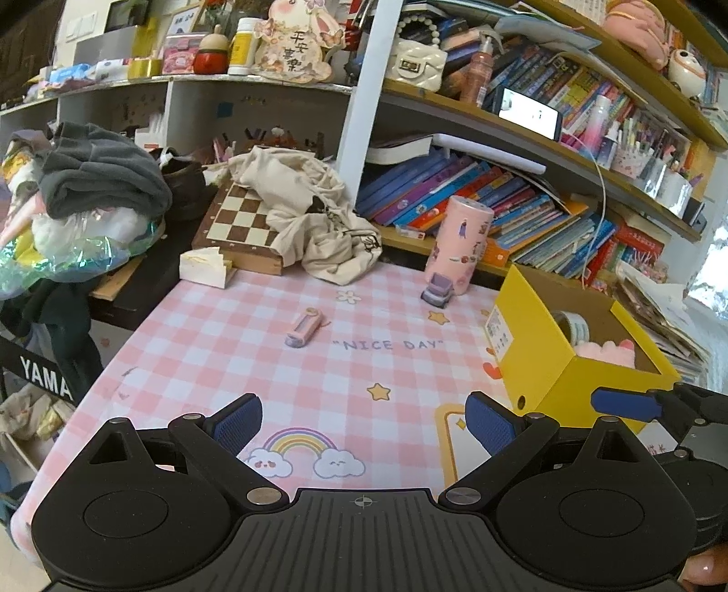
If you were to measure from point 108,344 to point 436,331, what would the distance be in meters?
0.464

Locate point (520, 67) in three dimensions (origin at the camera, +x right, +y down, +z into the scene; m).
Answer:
(0.311, -0.495, 0.493)

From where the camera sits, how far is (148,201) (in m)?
0.399

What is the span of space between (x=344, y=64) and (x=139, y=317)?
1.809ft

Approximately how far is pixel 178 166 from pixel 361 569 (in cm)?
61.0

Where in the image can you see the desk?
(219, 328)

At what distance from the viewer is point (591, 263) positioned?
72.4 cm

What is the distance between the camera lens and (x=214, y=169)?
635 millimetres

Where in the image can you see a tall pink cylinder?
(460, 244)

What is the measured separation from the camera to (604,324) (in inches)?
19.85

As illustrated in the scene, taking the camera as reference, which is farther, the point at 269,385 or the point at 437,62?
the point at 437,62

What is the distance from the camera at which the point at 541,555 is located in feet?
0.130

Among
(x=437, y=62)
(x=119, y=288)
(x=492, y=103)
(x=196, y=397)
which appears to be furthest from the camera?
(x=492, y=103)

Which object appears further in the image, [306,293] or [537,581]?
[306,293]

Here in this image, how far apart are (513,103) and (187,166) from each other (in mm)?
600

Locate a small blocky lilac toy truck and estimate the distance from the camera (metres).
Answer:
(438, 292), 0.530 metres

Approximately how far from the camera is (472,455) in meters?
0.314

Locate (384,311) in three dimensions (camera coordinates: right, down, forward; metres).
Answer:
(0.028, -0.006, 0.500)

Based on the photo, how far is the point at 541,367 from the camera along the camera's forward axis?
13.54 inches

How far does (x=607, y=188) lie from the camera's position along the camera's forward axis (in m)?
0.639

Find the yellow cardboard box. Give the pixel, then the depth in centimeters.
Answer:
(542,364), 34.3 centimeters
